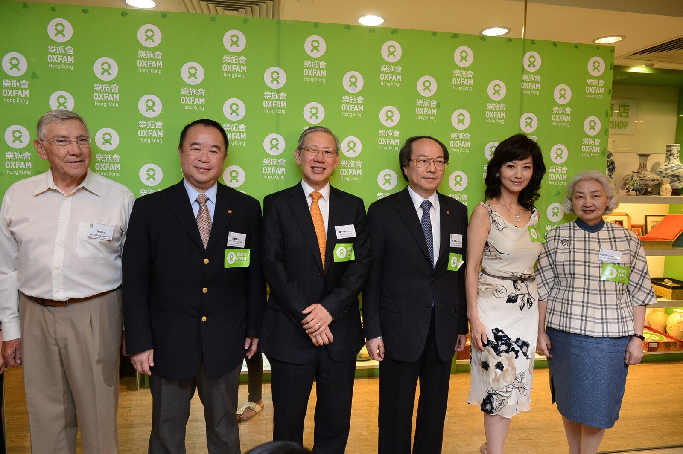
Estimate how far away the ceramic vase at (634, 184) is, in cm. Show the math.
Edge pixels: (634, 171), (634, 195)
Real span ≈ 18.9 cm
Span in pixels = 195 - 171 = 24 px
Focal length ≈ 440 px
Distance = focal length · real span / span in pixels = 440 · 18.9 / 24 = 346.5 cm
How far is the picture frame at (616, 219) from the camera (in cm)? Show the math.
Edge pixels: (604, 215), (631, 224)
Real span ≈ 23.3 cm
Span in pixels = √((631 - 604)² + (224 - 215)²) = 28 px
Distance = focal length · real span / span in pixels = 440 · 23.3 / 28 = 366.1 cm
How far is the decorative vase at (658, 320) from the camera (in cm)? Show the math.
Edge pixels: (662, 307), (662, 332)
Real span ≈ 22.0 cm
Span in pixels = 332 - 307 = 25 px
Distance = focal length · real span / span in pixels = 440 · 22.0 / 25 = 387.2 cm
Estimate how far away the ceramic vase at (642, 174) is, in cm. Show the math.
Edge pixels: (644, 153), (644, 194)
Real span ≈ 32.1 cm
Span in pixels = 194 - 153 = 41 px
Distance = focal length · real span / span in pixels = 440 · 32.1 / 41 = 344.5 cm
